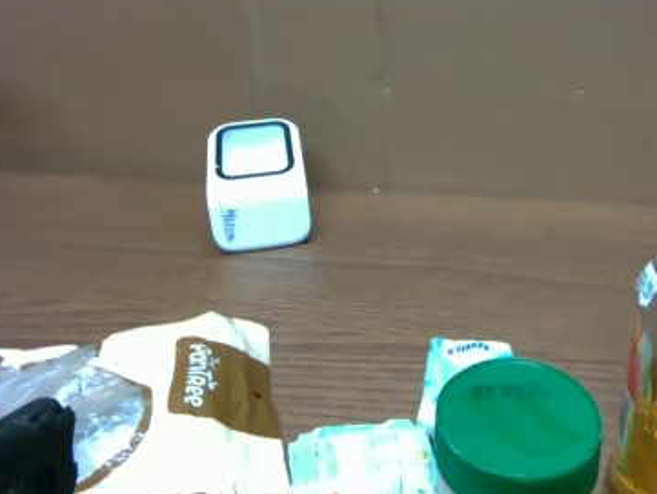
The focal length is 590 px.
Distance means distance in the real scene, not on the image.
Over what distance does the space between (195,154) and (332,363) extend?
39.9 cm

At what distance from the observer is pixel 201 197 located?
2.244 feet

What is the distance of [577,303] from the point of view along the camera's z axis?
429 millimetres

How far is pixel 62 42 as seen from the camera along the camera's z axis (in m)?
0.71

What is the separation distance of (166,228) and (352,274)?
0.722 ft

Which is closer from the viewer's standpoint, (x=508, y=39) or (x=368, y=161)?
(x=508, y=39)

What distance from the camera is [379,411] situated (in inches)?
14.08

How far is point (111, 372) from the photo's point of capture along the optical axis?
358 mm

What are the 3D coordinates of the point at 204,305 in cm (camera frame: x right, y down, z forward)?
(-9.6, 4.5, 48.3)

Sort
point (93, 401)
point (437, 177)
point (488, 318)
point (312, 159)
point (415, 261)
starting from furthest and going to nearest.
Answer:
point (312, 159)
point (437, 177)
point (415, 261)
point (488, 318)
point (93, 401)

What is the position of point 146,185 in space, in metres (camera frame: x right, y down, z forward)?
(-0.217, -0.076, 0.736)

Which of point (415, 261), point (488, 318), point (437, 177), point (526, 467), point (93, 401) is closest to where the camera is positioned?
point (526, 467)

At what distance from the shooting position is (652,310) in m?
0.22

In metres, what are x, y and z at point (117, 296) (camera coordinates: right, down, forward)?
(-0.172, 0.040, 0.508)

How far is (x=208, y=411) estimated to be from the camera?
0.33 meters

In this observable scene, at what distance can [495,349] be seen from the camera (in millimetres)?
356

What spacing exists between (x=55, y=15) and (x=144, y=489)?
597 millimetres

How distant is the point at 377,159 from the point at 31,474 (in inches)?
22.41

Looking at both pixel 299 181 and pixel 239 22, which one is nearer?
pixel 299 181

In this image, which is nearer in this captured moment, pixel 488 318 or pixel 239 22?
pixel 488 318

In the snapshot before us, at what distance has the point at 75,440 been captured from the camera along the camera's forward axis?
32.2 cm

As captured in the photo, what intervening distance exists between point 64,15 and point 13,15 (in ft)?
0.24

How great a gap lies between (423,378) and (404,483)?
11.1 centimetres
